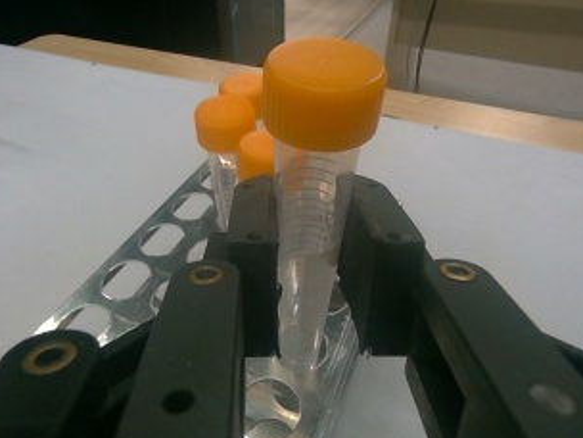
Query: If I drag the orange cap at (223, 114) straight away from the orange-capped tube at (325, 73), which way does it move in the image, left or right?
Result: left
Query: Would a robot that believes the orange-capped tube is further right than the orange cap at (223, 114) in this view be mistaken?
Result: no
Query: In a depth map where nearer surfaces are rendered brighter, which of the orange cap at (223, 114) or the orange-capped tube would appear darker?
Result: the orange cap
